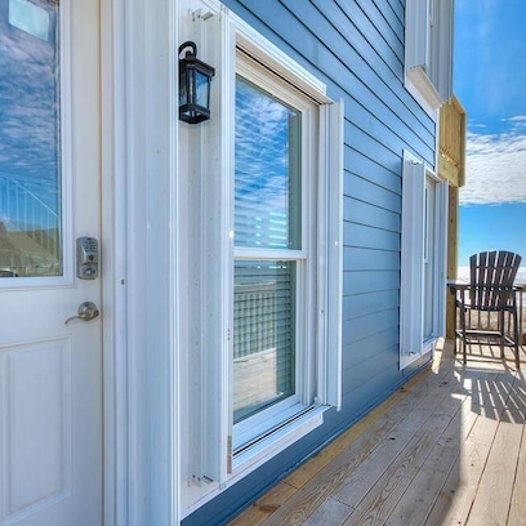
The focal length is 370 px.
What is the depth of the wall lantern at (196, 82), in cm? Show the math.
Edge pixels: (193, 41), (194, 124)
Actual span ≈ 27.3 cm
Span in the image = √((194 − 193)² + (124 − 41)²) = 83 px
Distance from the camera = focal length × actual span ÷ span in the image = 370 × 27.3 ÷ 83 = 121.7 cm
